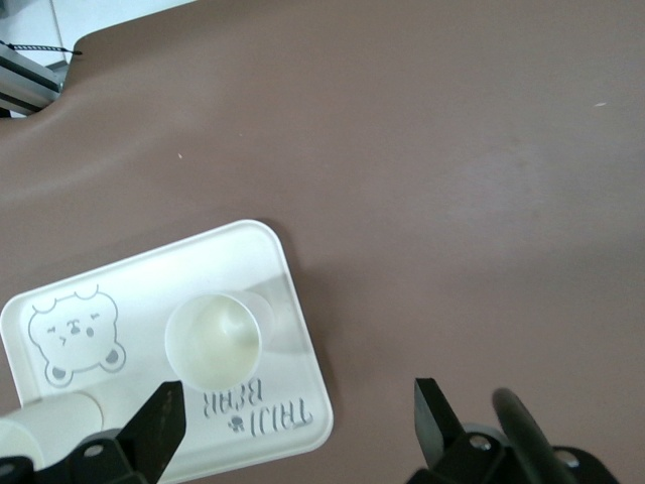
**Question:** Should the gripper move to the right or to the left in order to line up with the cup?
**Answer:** Left.

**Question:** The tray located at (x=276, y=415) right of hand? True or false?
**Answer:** False.

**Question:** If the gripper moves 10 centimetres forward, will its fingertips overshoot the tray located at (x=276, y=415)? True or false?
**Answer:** False.

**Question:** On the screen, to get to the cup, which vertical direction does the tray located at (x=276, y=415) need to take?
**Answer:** Up.

